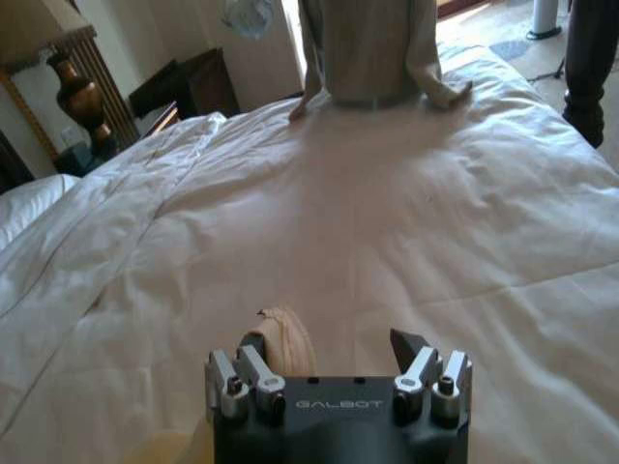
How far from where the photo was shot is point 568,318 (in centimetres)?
35.6

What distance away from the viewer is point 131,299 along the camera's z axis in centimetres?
67.1

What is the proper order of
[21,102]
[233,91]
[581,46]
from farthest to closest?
[233,91] → [21,102] → [581,46]

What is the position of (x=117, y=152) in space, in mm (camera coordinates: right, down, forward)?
(-1143, -377, 1826)

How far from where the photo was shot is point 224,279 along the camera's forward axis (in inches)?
24.51

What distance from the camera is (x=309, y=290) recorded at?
0.526 metres

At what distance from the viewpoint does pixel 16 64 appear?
1619 mm

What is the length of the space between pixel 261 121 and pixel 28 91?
1476 mm

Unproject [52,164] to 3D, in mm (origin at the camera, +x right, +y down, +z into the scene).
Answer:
(-1484, -313, 1777)

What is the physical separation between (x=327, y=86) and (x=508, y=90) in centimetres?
51.2

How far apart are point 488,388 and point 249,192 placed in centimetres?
65.5

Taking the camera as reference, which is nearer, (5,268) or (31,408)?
(31,408)

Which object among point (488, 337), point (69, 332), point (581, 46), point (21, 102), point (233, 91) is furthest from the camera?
point (233, 91)

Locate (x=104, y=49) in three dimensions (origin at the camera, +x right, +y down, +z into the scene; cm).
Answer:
(-151.0, -102.5, 226.2)

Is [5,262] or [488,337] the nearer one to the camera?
[488,337]

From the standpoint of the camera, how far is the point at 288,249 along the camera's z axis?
0.620 m

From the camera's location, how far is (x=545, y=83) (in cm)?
187.9

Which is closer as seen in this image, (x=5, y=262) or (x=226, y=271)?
(x=226, y=271)

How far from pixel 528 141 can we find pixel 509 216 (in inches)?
7.10

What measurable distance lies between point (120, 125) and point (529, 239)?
8.220 ft

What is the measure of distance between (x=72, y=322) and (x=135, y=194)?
37.3 cm

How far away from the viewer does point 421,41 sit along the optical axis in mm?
845

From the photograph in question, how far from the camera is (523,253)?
1.409 feet
